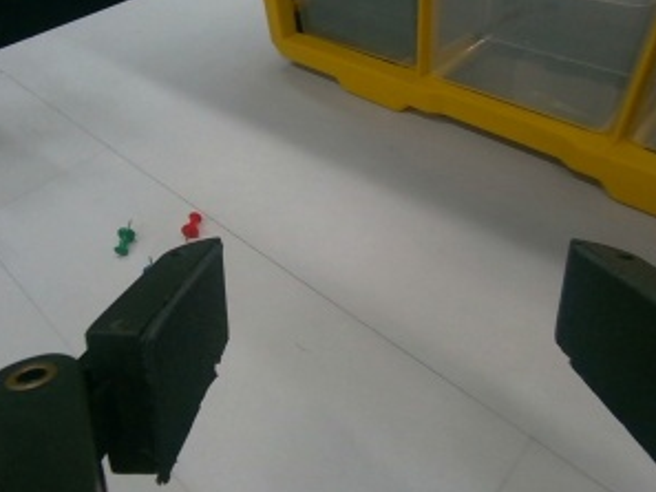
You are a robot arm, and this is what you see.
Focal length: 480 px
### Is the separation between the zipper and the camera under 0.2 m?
I can't find the zipper in this picture.

### Could you work out the distance between point 491,270 and the green pin seen at 124,239? Tell me briefly.
Around 0.19 m, point to point.

